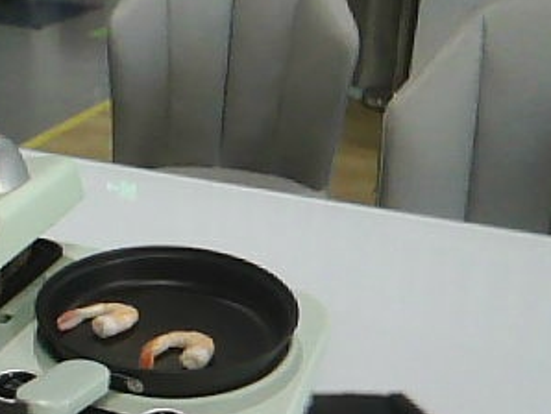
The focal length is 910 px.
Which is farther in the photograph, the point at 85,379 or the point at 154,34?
the point at 154,34

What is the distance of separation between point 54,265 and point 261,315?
15.8 cm

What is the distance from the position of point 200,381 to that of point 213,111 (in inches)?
55.73

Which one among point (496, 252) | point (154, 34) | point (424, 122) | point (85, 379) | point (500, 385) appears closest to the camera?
point (85, 379)

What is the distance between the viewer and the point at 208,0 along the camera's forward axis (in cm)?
182.6

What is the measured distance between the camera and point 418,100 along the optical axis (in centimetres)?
130.6

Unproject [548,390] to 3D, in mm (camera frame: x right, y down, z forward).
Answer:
(184, 126, 660)

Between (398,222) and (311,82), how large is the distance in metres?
0.89

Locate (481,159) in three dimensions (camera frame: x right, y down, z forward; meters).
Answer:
(0.289, -0.067, 1.353)

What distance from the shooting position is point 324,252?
33.09 inches

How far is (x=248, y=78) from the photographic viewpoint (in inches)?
72.68

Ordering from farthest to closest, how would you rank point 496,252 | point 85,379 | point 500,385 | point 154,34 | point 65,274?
point 154,34 > point 496,252 > point 500,385 > point 65,274 > point 85,379

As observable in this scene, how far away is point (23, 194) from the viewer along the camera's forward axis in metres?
0.56

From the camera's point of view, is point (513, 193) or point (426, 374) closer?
point (426, 374)

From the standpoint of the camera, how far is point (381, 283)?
790mm

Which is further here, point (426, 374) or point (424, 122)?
point (424, 122)

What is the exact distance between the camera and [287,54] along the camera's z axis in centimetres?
180.7

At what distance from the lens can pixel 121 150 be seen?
1.83 m

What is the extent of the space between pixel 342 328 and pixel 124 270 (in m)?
0.19

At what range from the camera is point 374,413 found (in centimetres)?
10.7

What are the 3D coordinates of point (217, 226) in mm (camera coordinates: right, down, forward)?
(-56, 19, 876)

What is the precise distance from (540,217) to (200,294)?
33.75 inches

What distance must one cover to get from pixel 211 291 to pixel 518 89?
84.0 cm
